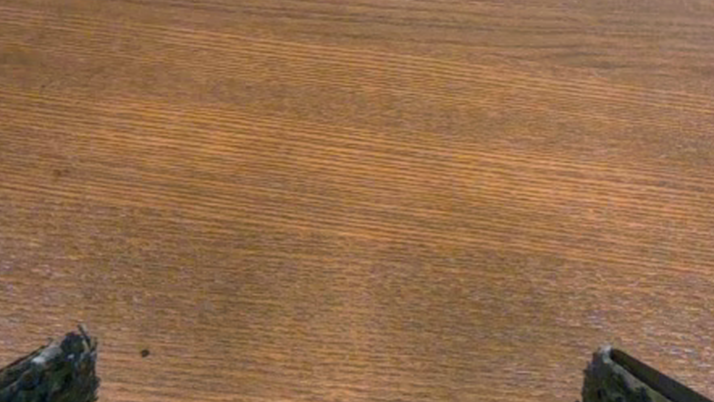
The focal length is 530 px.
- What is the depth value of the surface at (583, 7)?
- 269 millimeters.
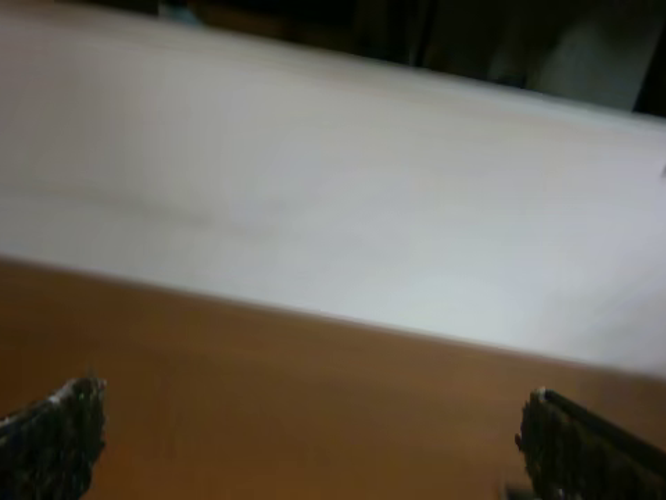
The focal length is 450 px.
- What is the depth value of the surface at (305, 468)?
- 455 millimeters.
